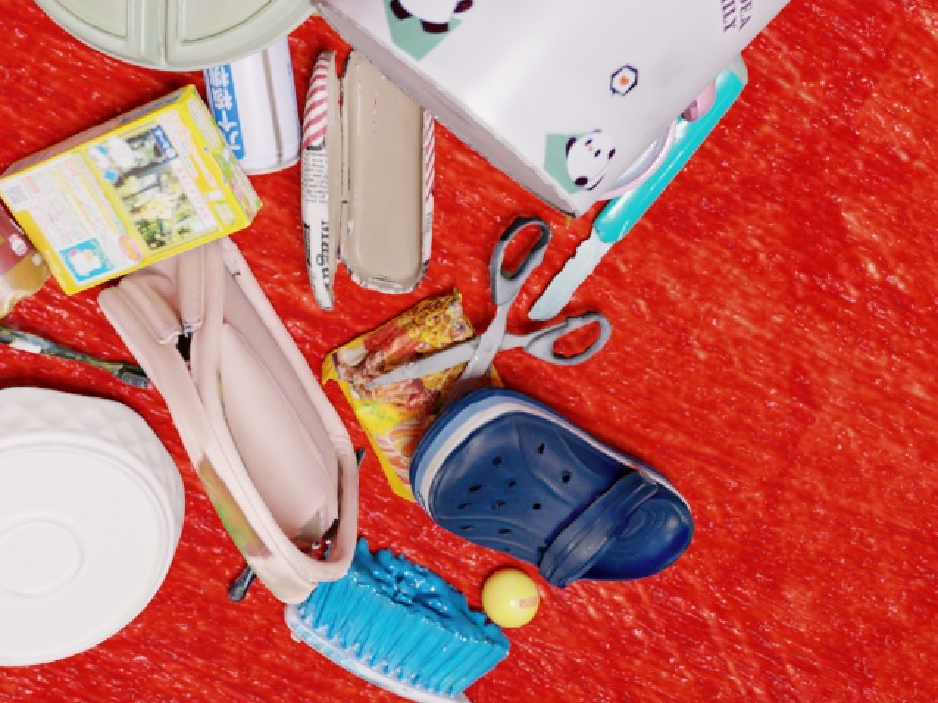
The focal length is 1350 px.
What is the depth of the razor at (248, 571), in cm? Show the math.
Edges: (363, 458), (227, 596)
Physical size across the view ≈ 13.2 cm
Size in the image = √((363 − 227)² + (596 − 458)²) = 194 px
Depth = focal length × physical size / size in the image = 1350 × 13.2 / 194 = 91.9 cm
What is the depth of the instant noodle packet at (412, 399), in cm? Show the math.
Edges: (323, 360), (413, 499)
Physical size across the view ≈ 11.1 cm
Size in the image = √((413 − 323)² + (499 − 360)²) = 166 px
Depth = focal length × physical size / size in the image = 1350 × 11.1 / 166 = 90.3 cm
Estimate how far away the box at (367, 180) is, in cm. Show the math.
Edges: (331, 51), (331, 310)
Physical size across the view ≈ 15.8 cm
Size in the image = 310 − 51 = 259 px
Depth = focal length × physical size / size in the image = 1350 × 15.8 / 259 = 82.4 cm
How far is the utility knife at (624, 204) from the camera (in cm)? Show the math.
Edges: (745, 67), (531, 318)
Physical size across the view ≈ 21.7 cm
Size in the image = √((745 − 531)² + (318 − 67)²) = 330 px
Depth = focal length × physical size / size in the image = 1350 × 21.7 / 330 = 88.8 cm
